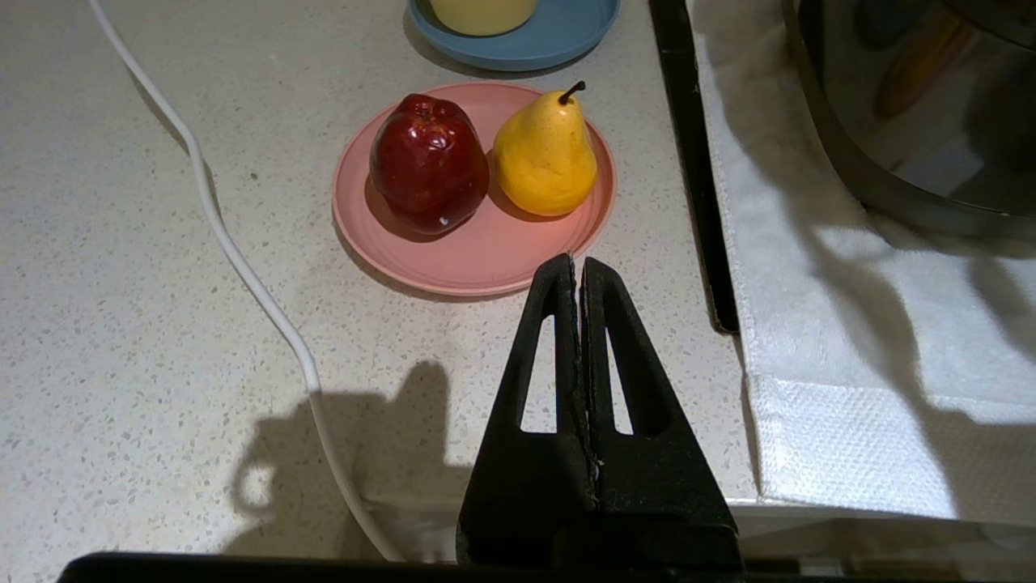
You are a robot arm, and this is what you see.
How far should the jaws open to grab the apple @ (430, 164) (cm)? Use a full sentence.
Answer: Edge to edge, the apple @ (430, 164) spans 6.8 centimetres.
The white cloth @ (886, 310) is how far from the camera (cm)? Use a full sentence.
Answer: The z-distance from the camera to the white cloth @ (886, 310) is 32.4 centimetres.
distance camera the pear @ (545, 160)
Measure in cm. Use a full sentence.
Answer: From the viewpoint of this photo, the pear @ (545, 160) is 32.3 centimetres away.
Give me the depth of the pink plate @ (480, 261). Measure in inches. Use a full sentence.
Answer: The depth of the pink plate @ (480, 261) is 13.4 inches.
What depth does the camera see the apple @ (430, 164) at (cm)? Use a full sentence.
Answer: From the lens, the apple @ (430, 164) is about 30.6 centimetres away.
